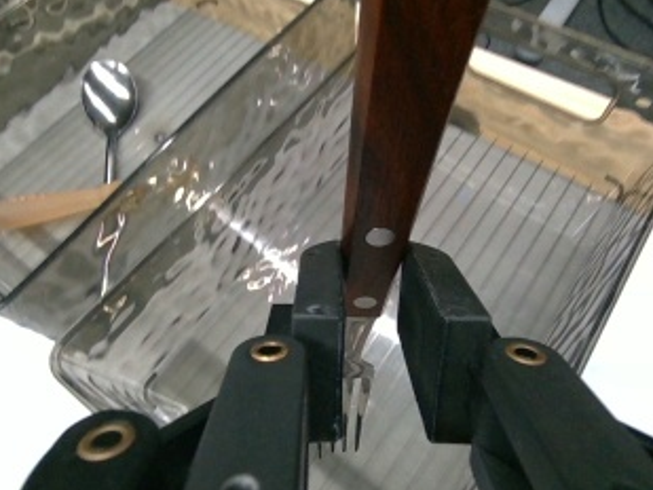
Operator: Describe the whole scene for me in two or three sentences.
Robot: A black gripper is positioned around a utensil with a dark wooden handle and metal tines, above clear plastic bins. A shiny metal spoon and a lighter wooden handle are in the bin area on the left. Bits of white and light brown surface show around the bins.
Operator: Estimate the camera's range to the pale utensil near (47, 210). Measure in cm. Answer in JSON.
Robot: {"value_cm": 27.0}
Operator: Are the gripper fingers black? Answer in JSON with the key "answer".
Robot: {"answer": "yes"}
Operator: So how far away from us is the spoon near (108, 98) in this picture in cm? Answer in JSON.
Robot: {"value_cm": 30.0}
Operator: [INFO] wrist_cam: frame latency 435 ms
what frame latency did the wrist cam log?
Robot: The wrist cam logged a frame latency of 435 ms.
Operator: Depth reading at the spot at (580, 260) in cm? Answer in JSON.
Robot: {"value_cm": 24.9}
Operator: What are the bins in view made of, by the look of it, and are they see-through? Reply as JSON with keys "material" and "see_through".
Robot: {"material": "plastic", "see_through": true}
